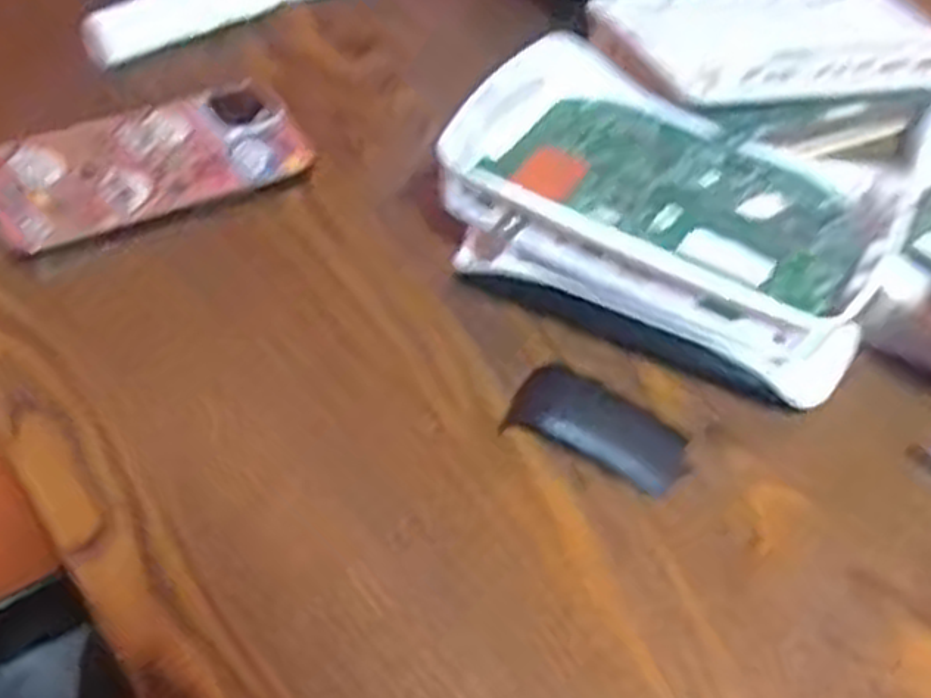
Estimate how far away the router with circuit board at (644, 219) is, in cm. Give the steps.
Edges: (446, 125), (870, 297)
Physical span ≈ 20.0 cm
Apparent span = √((870 − 446)² + (297 − 125)²) = 458 px
Focal length ≈ 1070 px
Distance from the camera = focal length × physical span / apparent span = 1070 × 20.0 / 458 = 46.7 cm
